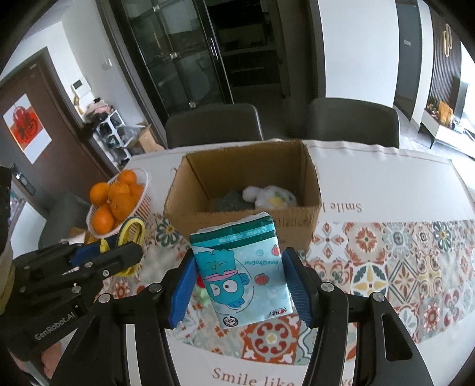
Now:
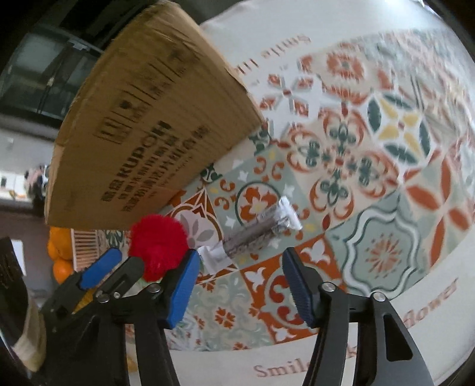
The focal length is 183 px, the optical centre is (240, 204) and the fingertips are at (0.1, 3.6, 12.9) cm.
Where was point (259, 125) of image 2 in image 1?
[304, 248]
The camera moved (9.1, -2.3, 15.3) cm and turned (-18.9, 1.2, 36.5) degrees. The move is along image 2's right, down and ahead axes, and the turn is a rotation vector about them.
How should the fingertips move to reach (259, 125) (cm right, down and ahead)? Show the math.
Match in image 1: (304, 248)
Lens distortion: too large to triangulate
Estimated depth ≈ 18.0 cm
Right of the camera ≈ 2.0 cm
Down from the camera ≈ -8.3 cm
Offset = (right, down, depth) − fingertips = (2.0, -8.3, 18.0) − (0.1, 3.6, 12.9) = (1.9, -11.9, 5.1) cm
Between the fingers? no
